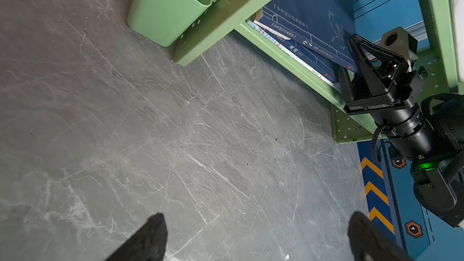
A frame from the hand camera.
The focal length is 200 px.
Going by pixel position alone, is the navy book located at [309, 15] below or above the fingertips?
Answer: Above.
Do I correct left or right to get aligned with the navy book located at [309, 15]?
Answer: Right.
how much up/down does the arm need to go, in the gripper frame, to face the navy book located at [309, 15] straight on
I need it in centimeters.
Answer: Up by 7.4 cm.
